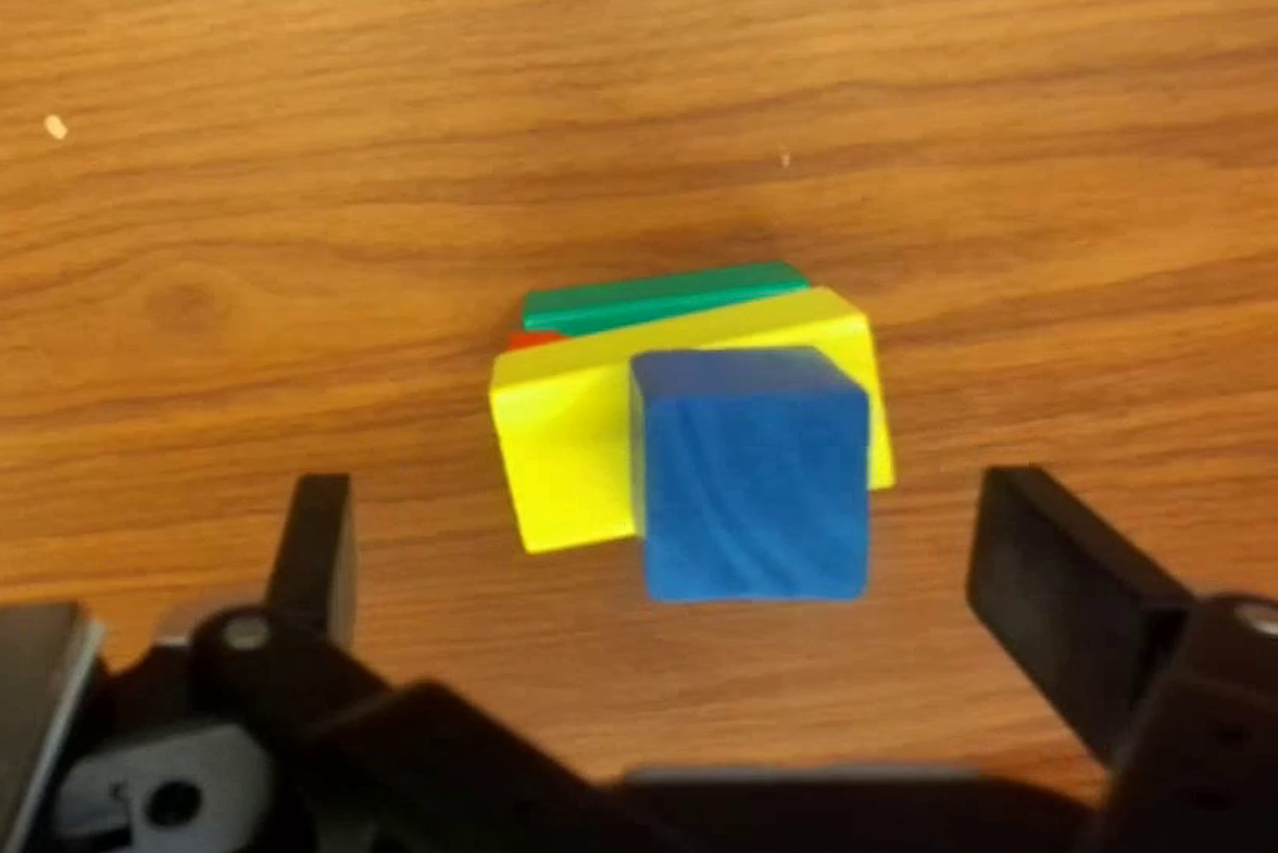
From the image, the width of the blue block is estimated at 3.4 cm.
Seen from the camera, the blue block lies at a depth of 16.7 cm.
